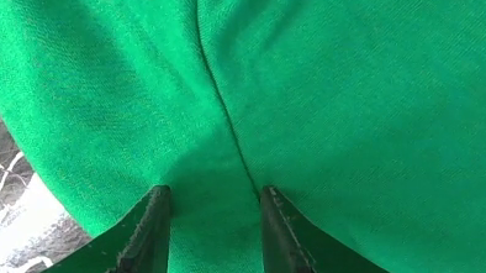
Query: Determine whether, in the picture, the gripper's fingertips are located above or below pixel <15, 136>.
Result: below
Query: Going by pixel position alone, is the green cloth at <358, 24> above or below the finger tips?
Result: above
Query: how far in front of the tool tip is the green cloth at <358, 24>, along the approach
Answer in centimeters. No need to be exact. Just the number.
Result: 2
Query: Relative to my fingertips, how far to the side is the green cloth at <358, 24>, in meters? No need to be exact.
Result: 0.04 to the right
